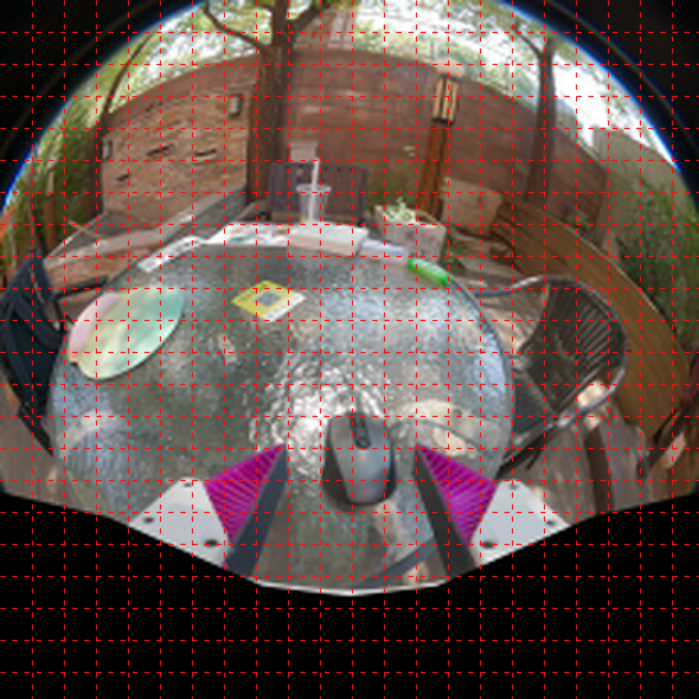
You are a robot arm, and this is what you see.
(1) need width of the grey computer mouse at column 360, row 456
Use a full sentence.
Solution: The true width of the grey computer mouse at column 360, row 456 is 0.05 metres.
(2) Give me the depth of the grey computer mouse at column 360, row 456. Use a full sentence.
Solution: The grey computer mouse at column 360, row 456 appears at a camera distance of 0.20 metres.
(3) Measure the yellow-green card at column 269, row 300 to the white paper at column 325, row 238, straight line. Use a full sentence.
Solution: The real-world distance between the yellow-green card at column 269, row 300 and the white paper at column 325, row 238 is approximately 0.23 metres.
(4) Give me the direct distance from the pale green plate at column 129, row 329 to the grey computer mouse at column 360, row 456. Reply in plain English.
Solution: Straight-line distance, the pale green plate at column 129, row 329 to the grey computer mouse at column 360, row 456: 0.38 metres.
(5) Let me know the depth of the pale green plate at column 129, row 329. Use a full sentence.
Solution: The distance between the camera and the pale green plate at column 129, row 329 comes out to 0.32 metres.
